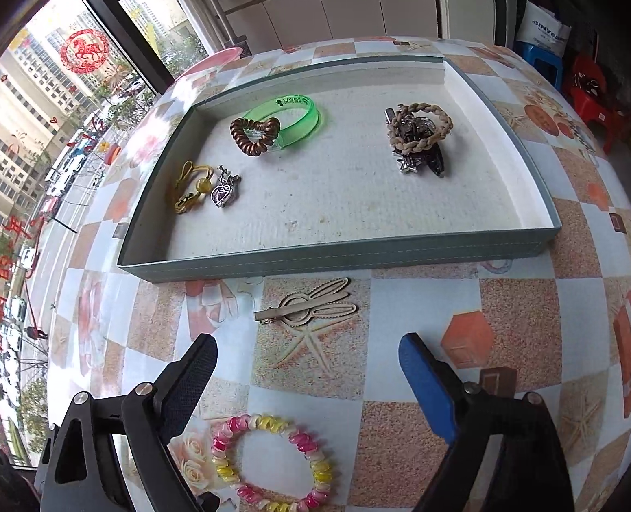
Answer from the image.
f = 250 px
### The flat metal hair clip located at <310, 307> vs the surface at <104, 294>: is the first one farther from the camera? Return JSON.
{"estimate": false}

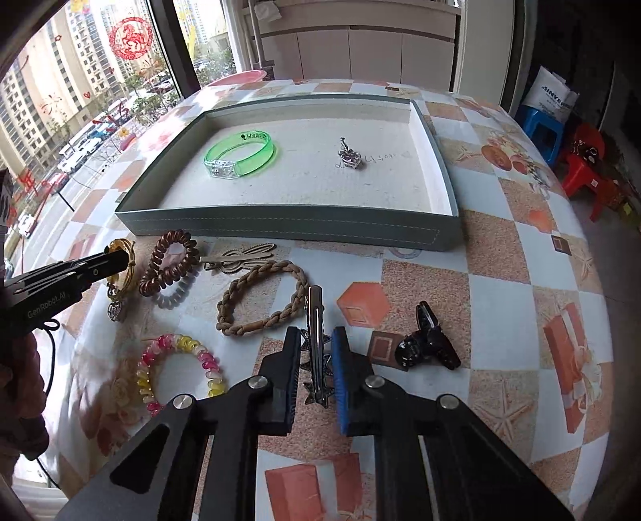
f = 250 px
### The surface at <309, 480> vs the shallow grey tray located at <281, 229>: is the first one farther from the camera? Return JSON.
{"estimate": false}

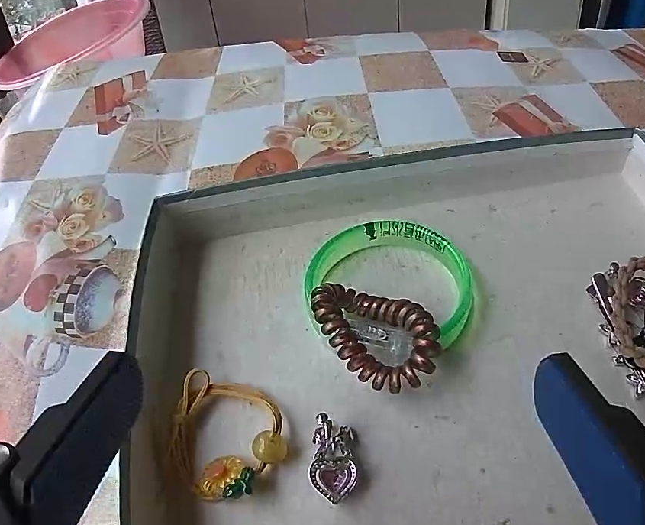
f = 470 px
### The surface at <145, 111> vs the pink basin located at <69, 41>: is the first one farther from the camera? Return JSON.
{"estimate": false}

